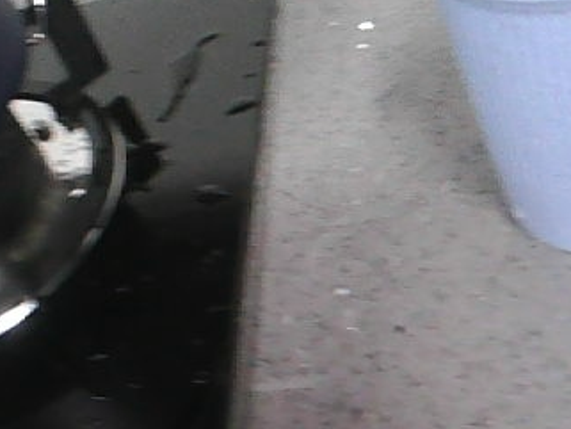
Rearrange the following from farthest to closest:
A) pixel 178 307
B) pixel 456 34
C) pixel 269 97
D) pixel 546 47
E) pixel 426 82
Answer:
pixel 269 97, pixel 426 82, pixel 178 307, pixel 456 34, pixel 546 47

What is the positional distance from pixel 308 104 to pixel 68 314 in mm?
140

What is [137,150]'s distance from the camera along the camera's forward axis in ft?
1.285

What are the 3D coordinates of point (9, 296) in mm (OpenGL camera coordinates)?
(-109, -32, -340)

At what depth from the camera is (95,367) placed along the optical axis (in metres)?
0.306

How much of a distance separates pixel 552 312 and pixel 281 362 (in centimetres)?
8.8

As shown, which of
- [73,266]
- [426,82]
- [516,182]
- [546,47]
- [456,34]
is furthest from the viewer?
[426,82]

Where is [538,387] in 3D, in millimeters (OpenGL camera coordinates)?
(74, -51, -257)

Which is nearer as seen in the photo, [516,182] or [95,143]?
[516,182]

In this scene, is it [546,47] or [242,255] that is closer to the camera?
[546,47]

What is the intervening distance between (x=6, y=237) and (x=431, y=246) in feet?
0.564

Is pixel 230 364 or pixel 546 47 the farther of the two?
pixel 230 364

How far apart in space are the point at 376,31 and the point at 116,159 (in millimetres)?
134

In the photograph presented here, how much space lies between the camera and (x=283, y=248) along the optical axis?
1.082ft

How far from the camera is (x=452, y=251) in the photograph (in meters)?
0.303

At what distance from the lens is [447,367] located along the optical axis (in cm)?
27.1

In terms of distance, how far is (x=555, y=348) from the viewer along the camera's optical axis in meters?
0.264

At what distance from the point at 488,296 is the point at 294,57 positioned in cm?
17.7

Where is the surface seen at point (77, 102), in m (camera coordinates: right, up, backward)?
(-0.100, 0.054, -0.419)

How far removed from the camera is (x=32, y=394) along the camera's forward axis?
1.009 feet

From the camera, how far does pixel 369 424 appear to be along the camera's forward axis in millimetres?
264

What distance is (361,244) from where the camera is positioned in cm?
31.9

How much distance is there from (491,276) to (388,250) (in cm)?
3.9
